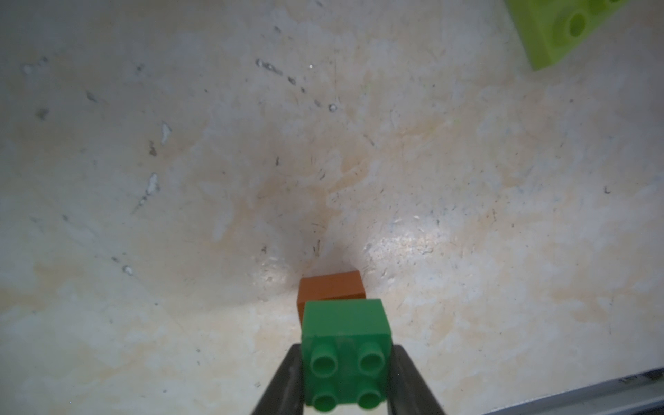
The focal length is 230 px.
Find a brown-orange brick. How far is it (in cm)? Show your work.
Location: (331, 289)
Endpoints: (297, 303), (360, 277)
Size in the image = √((360 - 297)² + (303 - 277)²) = 68 px
Real size ≈ 3.2 cm
Distance from the camera = focal length × real size / size in the image = 230 × 3.2 / 68 = 10.8 cm
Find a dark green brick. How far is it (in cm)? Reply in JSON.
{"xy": [344, 344], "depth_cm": 7.9}
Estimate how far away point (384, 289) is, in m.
0.122
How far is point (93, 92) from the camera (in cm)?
8.6
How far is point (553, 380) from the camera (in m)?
0.157
